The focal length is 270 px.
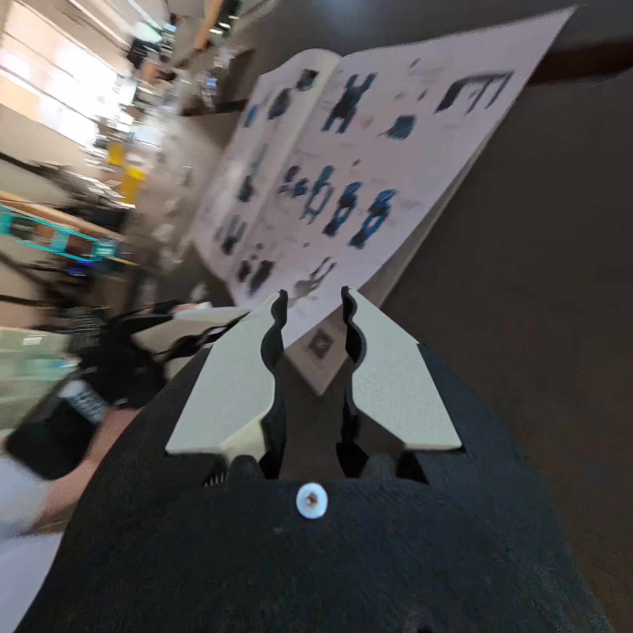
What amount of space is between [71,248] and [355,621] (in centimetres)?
84.5

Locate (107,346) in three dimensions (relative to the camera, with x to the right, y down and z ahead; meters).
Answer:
(-0.183, 0.026, 0.233)

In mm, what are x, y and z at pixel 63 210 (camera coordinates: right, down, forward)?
(-4747, -1988, 4982)

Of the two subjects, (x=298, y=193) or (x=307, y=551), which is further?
(x=298, y=193)

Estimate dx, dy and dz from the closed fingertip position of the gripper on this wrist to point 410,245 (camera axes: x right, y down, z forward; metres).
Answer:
(0.067, -0.036, 0.031)

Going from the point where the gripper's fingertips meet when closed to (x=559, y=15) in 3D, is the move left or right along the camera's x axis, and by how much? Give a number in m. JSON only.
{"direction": "right", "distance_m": 0.145}

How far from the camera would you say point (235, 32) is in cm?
54.5

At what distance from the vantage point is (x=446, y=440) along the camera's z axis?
2.54 inches

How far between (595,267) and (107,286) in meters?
1.073

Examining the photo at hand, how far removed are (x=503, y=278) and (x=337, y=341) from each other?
0.113 metres

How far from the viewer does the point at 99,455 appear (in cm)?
29.0

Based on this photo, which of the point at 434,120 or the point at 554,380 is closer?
the point at 554,380

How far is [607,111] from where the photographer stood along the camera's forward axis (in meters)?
0.132

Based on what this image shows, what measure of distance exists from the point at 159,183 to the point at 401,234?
73.6cm

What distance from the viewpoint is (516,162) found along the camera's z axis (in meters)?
0.153

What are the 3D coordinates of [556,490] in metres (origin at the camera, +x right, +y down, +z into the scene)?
(0.101, 0.074, 0.112)

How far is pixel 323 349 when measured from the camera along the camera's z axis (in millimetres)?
213

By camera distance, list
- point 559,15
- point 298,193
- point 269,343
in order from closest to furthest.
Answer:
point 269,343
point 559,15
point 298,193

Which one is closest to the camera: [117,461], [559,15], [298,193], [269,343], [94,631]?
[94,631]

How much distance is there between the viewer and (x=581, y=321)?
0.393ft

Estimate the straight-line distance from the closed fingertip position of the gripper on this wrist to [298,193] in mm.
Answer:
173

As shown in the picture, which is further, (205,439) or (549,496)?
(549,496)

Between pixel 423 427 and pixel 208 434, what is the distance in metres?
0.054

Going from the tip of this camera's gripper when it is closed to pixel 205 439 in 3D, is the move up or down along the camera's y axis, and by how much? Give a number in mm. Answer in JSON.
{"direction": "down", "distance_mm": 43}

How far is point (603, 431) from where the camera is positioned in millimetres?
108

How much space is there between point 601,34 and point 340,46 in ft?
0.810

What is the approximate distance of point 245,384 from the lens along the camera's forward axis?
0.080 metres
